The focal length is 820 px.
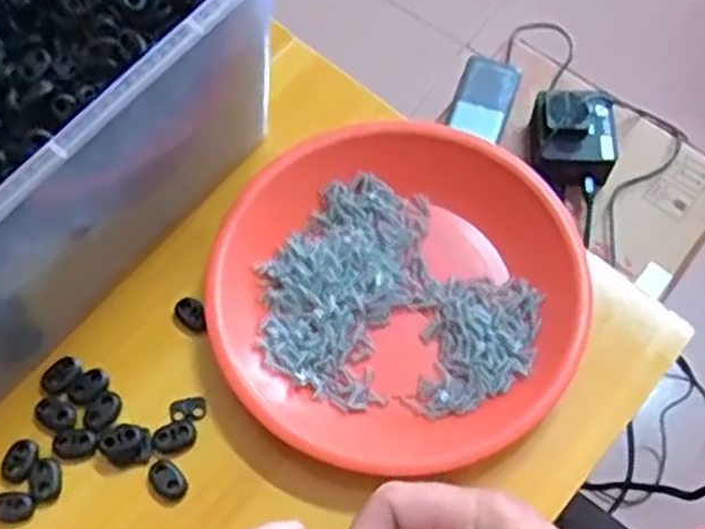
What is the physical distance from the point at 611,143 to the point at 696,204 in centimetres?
11.0

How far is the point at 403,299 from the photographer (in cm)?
44.5

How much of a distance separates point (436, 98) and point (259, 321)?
33.46 inches

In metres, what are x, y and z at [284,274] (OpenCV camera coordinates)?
(-0.036, 0.006, 0.447)

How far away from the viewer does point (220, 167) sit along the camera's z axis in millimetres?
471

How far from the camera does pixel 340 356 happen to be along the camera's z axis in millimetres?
430

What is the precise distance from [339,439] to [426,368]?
0.199ft

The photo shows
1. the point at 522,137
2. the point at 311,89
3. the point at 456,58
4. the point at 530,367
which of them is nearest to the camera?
the point at 530,367

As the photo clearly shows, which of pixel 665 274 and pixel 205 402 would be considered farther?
pixel 665 274

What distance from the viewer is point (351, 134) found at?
18.35 inches

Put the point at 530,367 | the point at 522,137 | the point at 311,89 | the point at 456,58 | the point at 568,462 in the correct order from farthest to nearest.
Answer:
the point at 456,58 > the point at 522,137 > the point at 568,462 > the point at 311,89 > the point at 530,367

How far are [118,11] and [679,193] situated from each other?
1.780ft

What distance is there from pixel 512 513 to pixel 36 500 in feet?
0.77

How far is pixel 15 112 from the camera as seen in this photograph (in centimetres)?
47.2

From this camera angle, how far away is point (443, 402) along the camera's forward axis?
0.42 m

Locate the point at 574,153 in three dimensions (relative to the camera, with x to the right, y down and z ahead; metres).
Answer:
(0.203, -0.101, 0.752)

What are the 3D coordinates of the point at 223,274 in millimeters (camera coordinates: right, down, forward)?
(-67, 6, 437)

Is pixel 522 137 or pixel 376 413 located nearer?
pixel 376 413

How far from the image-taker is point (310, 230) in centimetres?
46.5

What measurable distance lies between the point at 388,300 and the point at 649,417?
55.1 centimetres

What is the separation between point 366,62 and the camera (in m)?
1.22

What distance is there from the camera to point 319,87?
1.700ft
